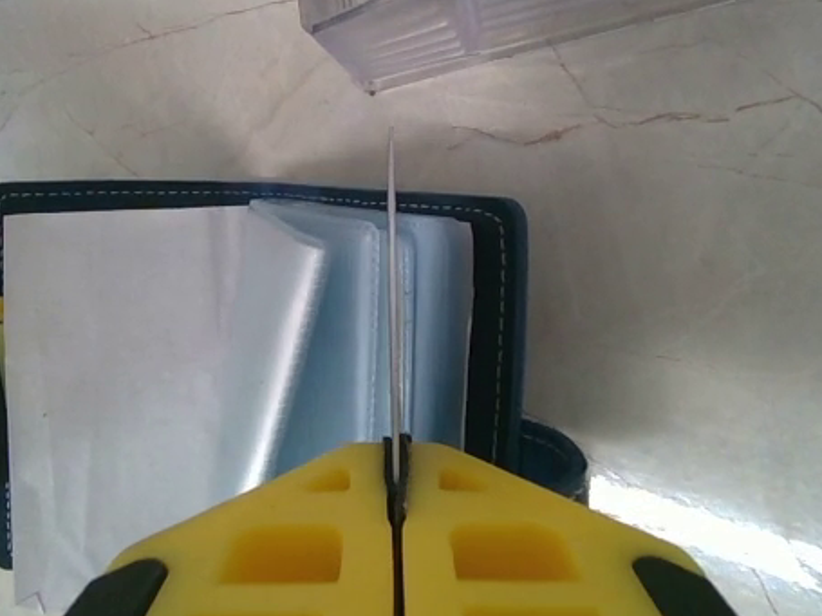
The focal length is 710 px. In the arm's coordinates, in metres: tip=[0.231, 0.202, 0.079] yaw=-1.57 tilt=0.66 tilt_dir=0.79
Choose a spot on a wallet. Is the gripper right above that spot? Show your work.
Wallet: at (456, 239)
Spot straight below the gripper: (505, 406)
Error right in the image ≈ -0.008 m
Error up in the image ≈ 0.030 m
Image right, in the arm's axes = (cos(yaw), sin(yaw)) = (cos(-1.57), sin(-1.57)) = (0.001, -1.000)
Image up, in the arm's axes = (-sin(yaw), cos(yaw)) = (1.000, 0.001)
Move = error right * image right + error up * image up = -0.008 * (0.001, -1.000) + 0.030 * (1.000, 0.001) = (0.030, 0.008) m
Target = tip + move = (0.231, 0.202) + (0.030, 0.008) = (0.261, 0.210) m
Length of the move = sqrt(0.030^2 + 0.008^2) = 0.031 m
Lined up (within 0.02 m)? 0.031 >= 0.02, so no
